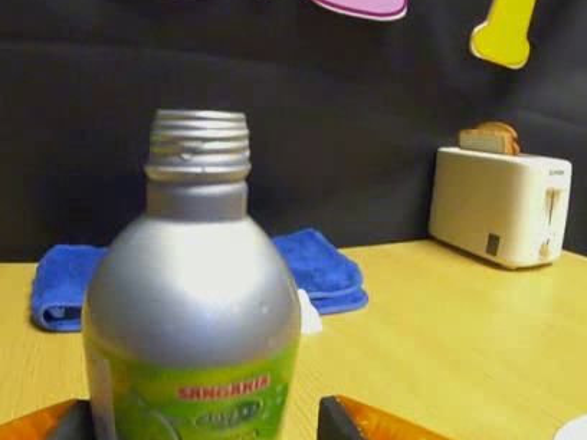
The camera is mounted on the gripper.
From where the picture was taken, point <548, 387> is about 30 cm away.
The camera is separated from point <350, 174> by 61 cm.
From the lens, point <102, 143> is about 44 cm away.
